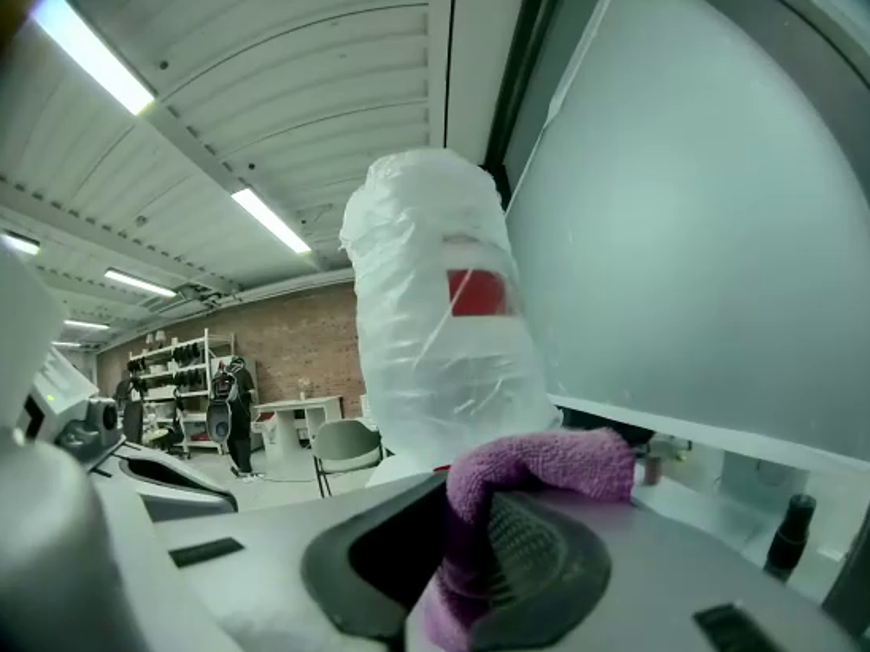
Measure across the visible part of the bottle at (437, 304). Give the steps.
Actual size ≈ 20.3 cm
Edge pixels: (358, 326), (516, 283)
Apparent size = √((516 - 358)² + (326 - 283)²) = 164 px
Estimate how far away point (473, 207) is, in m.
0.270
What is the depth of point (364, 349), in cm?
28.8
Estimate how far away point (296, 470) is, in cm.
230.6
